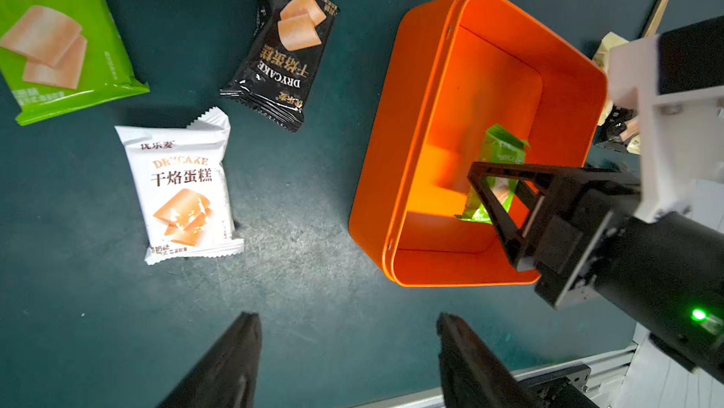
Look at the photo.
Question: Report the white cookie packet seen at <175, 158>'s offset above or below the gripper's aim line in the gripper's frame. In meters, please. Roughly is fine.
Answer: Up: 0.02 meters

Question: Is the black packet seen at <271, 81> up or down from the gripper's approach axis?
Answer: Up

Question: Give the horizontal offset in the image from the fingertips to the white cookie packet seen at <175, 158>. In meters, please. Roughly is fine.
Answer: Left: 0.09 meters

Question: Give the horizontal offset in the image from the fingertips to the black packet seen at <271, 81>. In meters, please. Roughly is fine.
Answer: Left: 0.05 meters

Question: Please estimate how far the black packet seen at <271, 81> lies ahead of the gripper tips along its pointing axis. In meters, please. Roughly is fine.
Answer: Around 0.11 meters

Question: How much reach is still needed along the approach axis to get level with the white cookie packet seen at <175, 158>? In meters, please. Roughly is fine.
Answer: Around 0.08 meters

